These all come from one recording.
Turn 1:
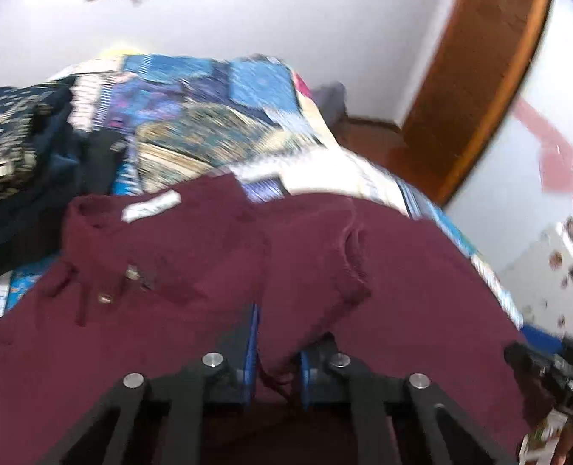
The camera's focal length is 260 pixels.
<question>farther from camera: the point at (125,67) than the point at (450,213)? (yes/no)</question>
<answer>no</answer>
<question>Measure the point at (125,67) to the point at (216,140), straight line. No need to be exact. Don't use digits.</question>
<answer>forty-seven centimetres</answer>
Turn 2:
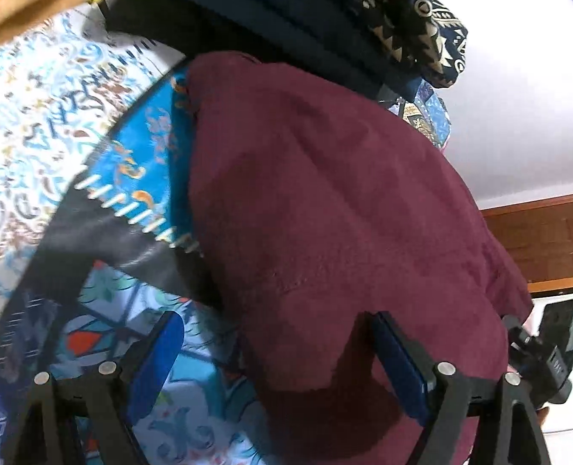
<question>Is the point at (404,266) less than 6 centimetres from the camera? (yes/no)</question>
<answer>no</answer>
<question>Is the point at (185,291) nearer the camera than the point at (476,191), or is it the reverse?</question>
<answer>the point at (185,291)</answer>
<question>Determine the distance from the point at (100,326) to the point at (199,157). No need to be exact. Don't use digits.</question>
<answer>ten centimetres</answer>
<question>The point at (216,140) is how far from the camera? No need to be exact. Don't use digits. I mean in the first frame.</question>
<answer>thirty centimetres</answer>
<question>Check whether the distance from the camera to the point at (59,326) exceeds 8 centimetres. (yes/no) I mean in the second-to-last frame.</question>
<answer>yes</answer>
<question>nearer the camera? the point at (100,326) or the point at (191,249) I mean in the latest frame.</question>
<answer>the point at (100,326)</answer>
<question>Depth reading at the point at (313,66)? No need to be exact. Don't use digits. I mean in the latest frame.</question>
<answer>sixteen centimetres</answer>
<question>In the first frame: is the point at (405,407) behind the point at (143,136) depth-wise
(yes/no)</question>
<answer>no</answer>
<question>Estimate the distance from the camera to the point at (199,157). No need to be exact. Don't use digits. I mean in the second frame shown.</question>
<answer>twelve centimetres</answer>
